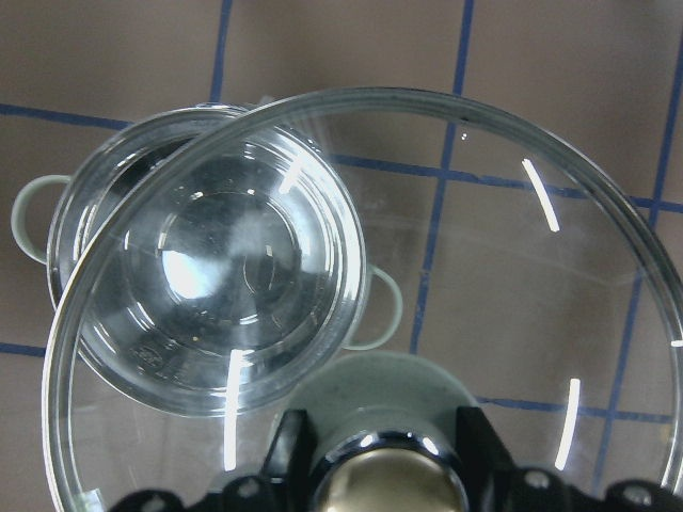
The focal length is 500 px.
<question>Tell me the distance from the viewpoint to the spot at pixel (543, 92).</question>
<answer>Around 0.514 metres.</answer>
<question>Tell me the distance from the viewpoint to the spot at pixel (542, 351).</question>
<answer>Around 0.543 metres.</answer>
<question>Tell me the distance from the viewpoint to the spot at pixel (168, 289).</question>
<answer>Around 0.402 metres.</answer>
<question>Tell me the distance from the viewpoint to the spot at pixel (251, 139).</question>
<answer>Around 0.338 metres.</answer>
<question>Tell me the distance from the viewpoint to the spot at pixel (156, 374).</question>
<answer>Around 0.370 metres.</answer>
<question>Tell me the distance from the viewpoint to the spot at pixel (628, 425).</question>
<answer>Around 0.558 metres.</answer>
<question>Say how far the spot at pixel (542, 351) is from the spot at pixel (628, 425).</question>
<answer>Around 0.136 metres.</answer>
